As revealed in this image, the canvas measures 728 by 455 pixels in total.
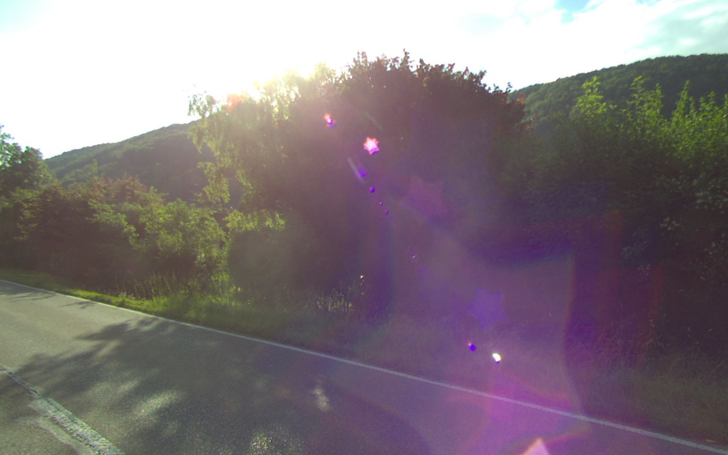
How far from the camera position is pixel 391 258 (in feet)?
39.7

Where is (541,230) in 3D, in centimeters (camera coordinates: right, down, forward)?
(337, 5, 917)

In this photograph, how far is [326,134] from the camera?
40.3 feet

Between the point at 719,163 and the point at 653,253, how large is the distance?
67.0 inches

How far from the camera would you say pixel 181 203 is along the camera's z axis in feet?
75.0

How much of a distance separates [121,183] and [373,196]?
1699 centimetres

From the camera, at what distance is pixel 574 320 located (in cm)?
911

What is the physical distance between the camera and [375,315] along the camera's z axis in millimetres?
12316

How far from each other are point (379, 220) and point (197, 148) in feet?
40.5

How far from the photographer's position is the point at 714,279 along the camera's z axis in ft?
22.6

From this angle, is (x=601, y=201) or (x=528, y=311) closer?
(x=601, y=201)

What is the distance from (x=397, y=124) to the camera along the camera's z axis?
37.1ft

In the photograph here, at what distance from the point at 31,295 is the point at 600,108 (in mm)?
15295

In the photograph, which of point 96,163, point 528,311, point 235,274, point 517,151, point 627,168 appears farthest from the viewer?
point 96,163

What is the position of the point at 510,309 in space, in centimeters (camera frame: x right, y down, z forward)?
(300, 162, 994)

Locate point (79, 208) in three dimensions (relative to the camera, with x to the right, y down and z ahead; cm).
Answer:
(-1225, -80, 2234)

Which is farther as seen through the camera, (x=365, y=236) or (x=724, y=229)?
(x=365, y=236)

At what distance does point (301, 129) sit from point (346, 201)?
2.23 meters

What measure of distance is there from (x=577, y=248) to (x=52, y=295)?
1405cm

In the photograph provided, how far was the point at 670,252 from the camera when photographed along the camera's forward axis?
312 inches

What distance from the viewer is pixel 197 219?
20765 mm

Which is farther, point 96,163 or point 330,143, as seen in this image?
point 96,163

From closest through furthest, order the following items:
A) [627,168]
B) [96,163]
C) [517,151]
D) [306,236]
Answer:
[627,168]
[517,151]
[306,236]
[96,163]
